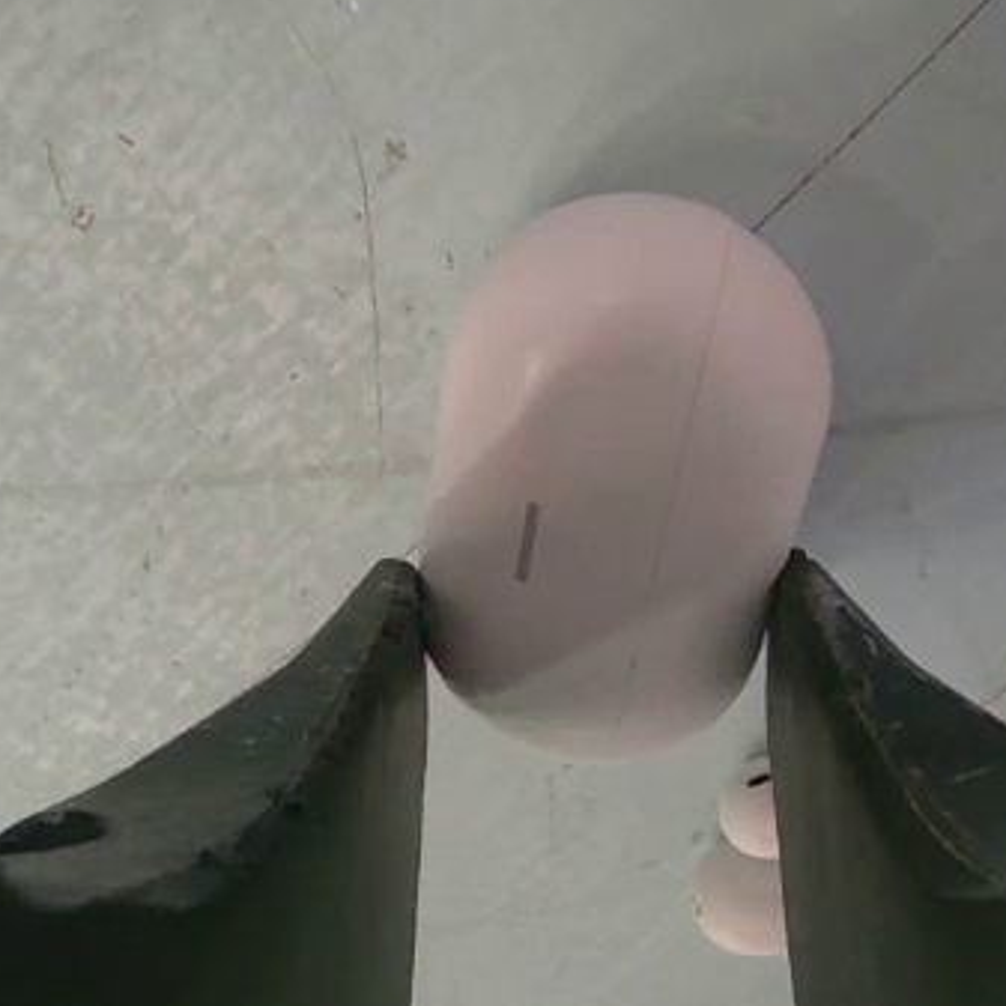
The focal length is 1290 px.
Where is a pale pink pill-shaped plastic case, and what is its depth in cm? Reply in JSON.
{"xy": [637, 401], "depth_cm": 12.3}
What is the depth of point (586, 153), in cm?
13.6
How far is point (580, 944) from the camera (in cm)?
19.4
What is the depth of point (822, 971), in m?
0.098
